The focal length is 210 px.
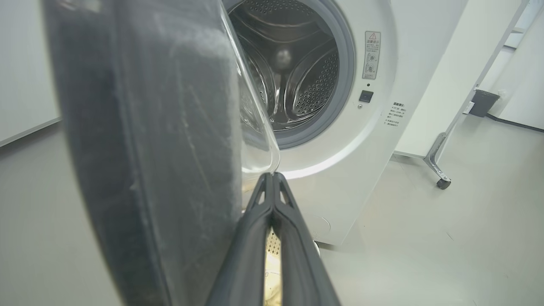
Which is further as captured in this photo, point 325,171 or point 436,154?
point 436,154

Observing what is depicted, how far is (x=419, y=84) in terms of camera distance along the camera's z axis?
365 mm

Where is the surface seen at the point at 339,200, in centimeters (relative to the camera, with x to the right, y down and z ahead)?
(17.3, 13.1, 52.9)

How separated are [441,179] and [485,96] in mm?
2517

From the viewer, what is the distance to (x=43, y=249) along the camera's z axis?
0.508m

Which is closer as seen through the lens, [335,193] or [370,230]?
[335,193]

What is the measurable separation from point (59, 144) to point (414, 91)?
4.173 ft

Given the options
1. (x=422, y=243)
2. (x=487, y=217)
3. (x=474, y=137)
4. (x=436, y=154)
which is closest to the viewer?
(x=422, y=243)

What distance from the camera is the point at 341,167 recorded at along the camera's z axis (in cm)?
47.6

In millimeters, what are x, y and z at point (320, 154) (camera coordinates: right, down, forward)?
(116, 14, 487)

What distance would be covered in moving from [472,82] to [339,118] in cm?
95.0

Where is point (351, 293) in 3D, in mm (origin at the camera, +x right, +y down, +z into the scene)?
(210, 376, 537)

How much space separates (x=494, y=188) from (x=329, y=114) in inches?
52.13

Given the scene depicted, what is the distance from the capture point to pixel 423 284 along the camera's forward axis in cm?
58.3

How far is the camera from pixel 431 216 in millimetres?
837

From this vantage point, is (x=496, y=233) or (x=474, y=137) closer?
(x=496, y=233)

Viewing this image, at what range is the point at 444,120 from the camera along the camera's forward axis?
1025 mm

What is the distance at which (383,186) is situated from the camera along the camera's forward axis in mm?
960

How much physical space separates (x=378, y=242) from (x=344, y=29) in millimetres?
657

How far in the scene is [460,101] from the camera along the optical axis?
97.1 centimetres

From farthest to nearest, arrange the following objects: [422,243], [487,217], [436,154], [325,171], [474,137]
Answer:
[474,137] > [436,154] > [487,217] > [422,243] > [325,171]

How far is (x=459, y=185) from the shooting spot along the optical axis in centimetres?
106.8

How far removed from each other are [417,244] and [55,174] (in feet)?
4.275
